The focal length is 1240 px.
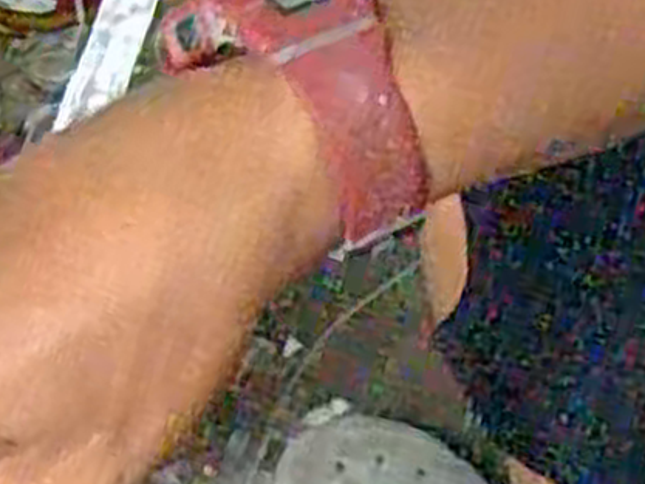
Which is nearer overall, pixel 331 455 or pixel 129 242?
pixel 129 242

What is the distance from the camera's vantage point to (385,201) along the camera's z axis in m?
0.286

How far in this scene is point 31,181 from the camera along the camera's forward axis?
0.931 feet

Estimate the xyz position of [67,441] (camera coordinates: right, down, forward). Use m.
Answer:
(-0.057, 0.044, 0.275)

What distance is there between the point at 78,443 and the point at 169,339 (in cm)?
3.1

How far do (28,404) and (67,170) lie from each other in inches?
2.11

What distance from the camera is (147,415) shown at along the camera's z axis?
27.9 centimetres

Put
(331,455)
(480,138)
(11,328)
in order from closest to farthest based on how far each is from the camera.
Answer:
(11,328)
(480,138)
(331,455)

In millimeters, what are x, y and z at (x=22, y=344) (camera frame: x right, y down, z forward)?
(-65, 23, 268)

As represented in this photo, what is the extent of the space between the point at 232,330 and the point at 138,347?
22mm

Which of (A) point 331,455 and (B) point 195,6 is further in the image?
(A) point 331,455

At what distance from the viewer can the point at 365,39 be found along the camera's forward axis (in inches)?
11.05

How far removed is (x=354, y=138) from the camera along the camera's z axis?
0.908ft

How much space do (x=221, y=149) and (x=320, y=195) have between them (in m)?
0.025

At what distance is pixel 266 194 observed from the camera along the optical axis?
274 millimetres

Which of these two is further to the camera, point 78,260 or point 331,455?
point 331,455

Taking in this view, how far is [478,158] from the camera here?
11.68 inches

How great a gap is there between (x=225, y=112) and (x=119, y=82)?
0.086 m

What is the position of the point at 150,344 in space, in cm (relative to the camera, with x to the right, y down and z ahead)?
(-3.8, 2.3, 27.5)

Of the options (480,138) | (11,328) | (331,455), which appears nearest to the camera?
(11,328)

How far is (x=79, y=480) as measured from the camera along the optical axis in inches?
11.12

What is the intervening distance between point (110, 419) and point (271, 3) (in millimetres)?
101

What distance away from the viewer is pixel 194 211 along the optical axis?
0.272m
